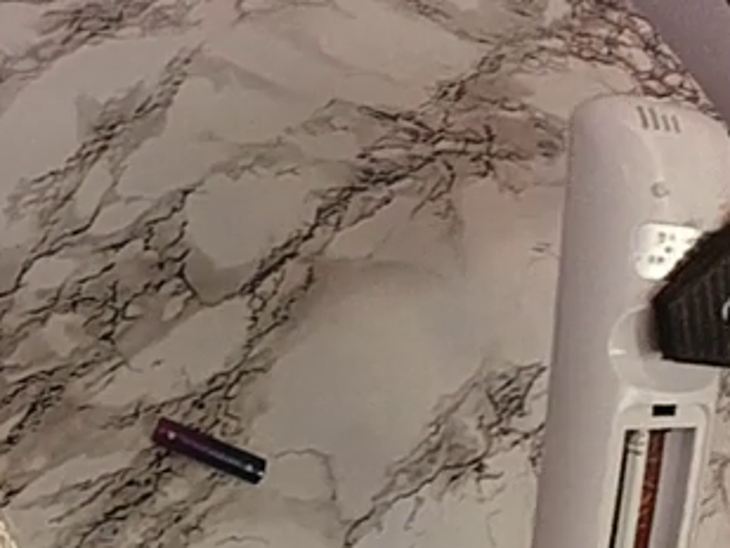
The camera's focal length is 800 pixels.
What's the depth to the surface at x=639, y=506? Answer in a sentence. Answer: In camera coordinates, the surface at x=639, y=506 has a depth of 176 mm.
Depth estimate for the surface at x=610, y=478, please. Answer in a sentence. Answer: The depth at the surface at x=610, y=478 is 168 mm.
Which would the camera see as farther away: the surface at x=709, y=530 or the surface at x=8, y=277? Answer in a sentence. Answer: Seen from the camera, of the surface at x=709, y=530 and the surface at x=8, y=277 the further one is the surface at x=709, y=530.
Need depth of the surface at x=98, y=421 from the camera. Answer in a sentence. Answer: The range from the camera to the surface at x=98, y=421 is 279 mm.
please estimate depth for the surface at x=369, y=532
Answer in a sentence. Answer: The picture puts the surface at x=369, y=532 at a depth of 301 mm.
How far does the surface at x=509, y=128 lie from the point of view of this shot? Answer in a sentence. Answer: The camera sees the surface at x=509, y=128 at a depth of 441 mm.
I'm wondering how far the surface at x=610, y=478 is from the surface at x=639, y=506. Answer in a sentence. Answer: Measured point to point, the surface at x=639, y=506 and the surface at x=610, y=478 are 16 mm apart.
